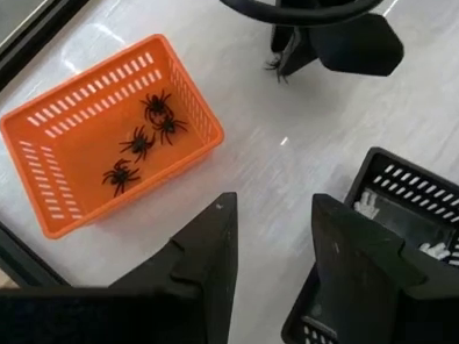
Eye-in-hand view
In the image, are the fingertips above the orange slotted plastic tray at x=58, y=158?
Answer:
No.
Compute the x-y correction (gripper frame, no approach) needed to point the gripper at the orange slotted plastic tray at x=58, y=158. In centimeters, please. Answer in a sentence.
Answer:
Move the gripper 17.8 centimetres to the left and 7.4 centimetres down.
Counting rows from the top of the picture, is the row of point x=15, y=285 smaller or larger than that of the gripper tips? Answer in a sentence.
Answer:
The row number is larger for point x=15, y=285.
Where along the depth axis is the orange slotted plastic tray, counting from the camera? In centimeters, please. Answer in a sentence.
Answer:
It's about 34.2 centimetres away.
